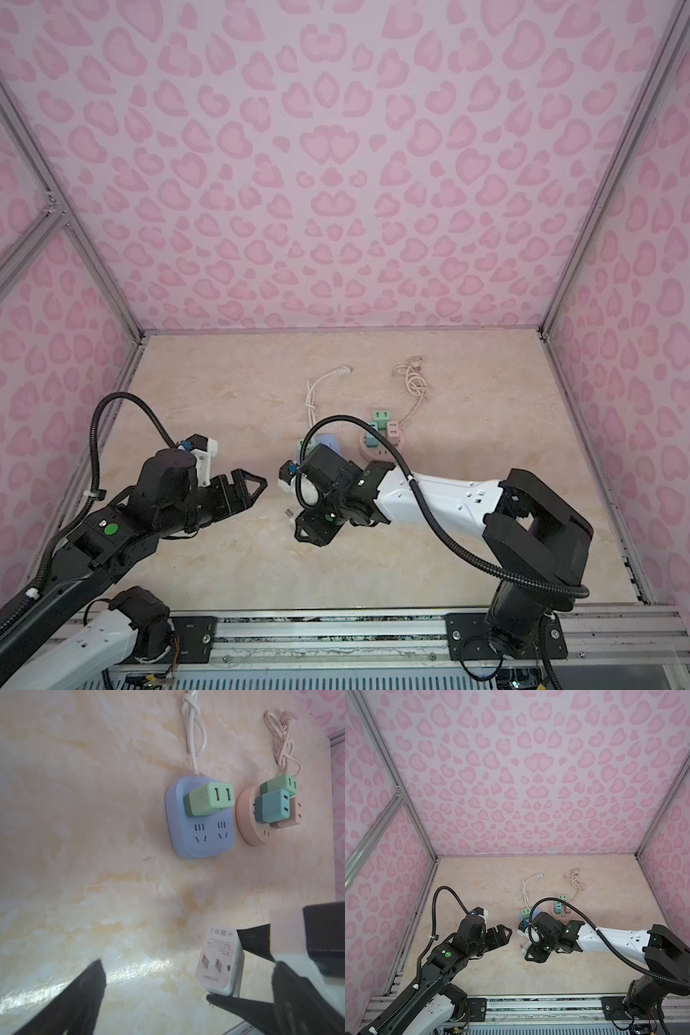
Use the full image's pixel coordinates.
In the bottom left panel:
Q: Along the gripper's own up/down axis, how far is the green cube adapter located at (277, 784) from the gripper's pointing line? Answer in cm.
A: up: 5.3cm
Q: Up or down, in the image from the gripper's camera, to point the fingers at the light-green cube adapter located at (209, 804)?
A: up
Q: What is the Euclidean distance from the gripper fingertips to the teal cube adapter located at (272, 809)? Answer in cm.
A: 27.8cm
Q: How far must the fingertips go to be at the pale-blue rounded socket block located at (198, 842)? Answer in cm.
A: 16.8cm
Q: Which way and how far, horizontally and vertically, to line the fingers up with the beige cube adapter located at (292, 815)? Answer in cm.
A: right: 18.0cm, up: 1.0cm
